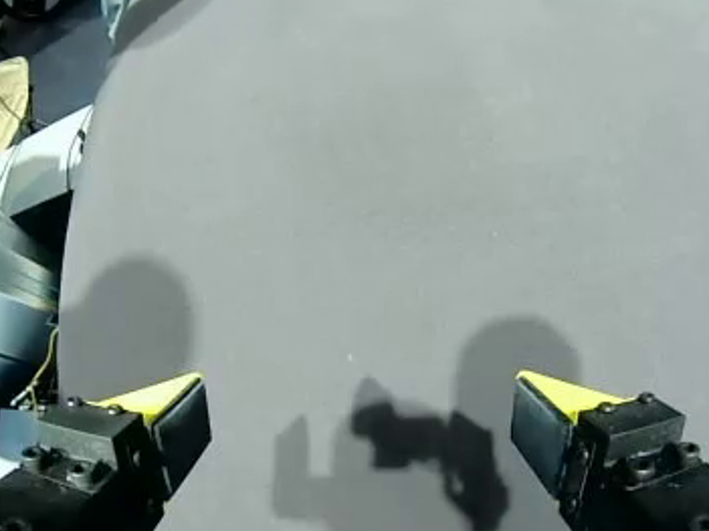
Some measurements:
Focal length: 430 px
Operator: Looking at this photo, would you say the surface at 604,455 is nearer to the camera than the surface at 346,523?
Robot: yep
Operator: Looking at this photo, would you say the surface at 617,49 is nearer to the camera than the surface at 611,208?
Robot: nope
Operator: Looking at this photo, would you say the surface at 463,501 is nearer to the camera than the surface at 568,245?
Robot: yep
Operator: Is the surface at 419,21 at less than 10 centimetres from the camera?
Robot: nope
